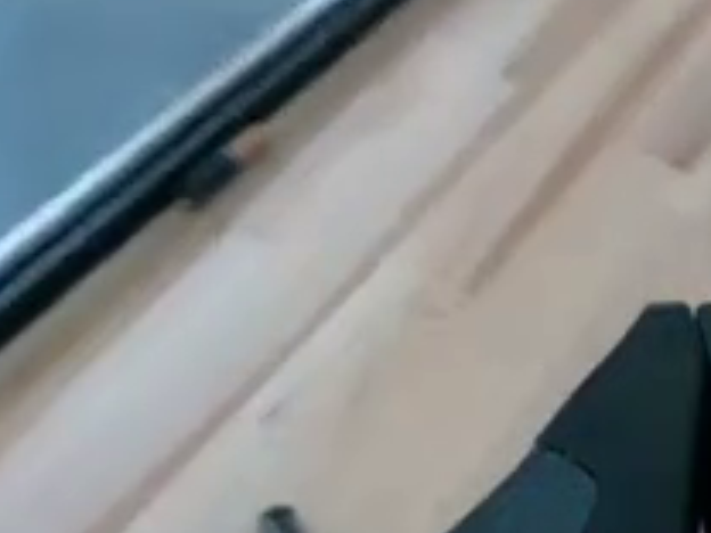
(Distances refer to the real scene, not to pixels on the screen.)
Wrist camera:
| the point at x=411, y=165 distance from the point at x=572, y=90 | 9.2 centimeters |
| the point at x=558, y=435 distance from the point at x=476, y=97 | 47.7 centimeters |
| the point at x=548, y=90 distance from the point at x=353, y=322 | 16.1 centimeters |
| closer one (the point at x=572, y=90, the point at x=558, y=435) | the point at x=558, y=435 |
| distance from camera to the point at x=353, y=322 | 46.8 centimeters |
